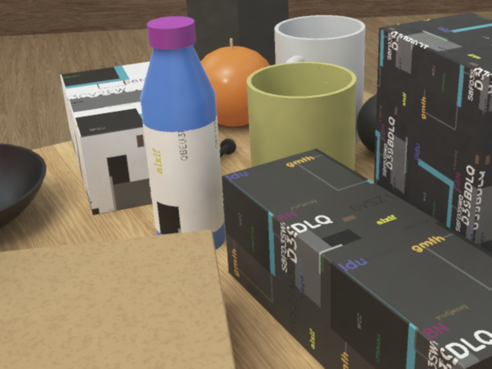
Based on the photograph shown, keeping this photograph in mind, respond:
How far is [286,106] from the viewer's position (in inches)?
20.43

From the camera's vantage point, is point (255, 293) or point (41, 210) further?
point (41, 210)

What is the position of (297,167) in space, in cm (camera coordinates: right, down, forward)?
(3.2, -1.0, 46.7)

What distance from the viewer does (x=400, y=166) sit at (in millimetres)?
438

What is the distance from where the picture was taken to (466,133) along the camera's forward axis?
371 millimetres

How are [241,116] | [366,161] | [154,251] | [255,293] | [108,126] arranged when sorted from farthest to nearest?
1. [241,116]
2. [366,161]
3. [108,126]
4. [255,293]
5. [154,251]

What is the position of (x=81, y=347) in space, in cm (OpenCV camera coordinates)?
(-7.7, 7.7, 34.9)

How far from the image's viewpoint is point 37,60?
3.49 meters

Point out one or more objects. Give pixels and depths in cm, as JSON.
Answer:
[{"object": "bottle", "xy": [181, 133], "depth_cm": 47.4}]

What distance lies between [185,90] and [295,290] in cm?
14.6

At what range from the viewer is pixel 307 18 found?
683mm

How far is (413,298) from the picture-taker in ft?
1.11

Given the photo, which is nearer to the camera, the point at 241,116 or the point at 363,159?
the point at 363,159

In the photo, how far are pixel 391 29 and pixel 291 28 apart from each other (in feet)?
0.88

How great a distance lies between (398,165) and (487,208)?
7.3cm

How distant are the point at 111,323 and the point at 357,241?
0.13 metres

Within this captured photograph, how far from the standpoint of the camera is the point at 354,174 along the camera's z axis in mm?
455

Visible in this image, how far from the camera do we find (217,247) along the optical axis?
1.720 ft
